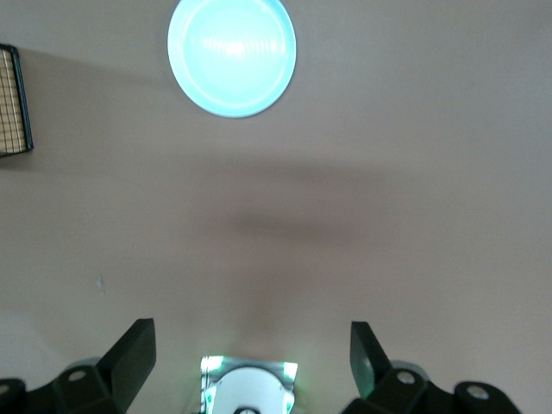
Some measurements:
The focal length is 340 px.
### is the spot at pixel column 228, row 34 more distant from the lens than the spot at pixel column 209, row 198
No.

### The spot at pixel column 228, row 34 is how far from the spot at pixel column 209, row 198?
About 10.1 inches.

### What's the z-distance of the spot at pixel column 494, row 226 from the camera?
About 22.7 inches.

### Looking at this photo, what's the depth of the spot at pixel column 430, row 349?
About 26.2 inches.

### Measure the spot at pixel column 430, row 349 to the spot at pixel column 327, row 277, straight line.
About 10.7 inches.

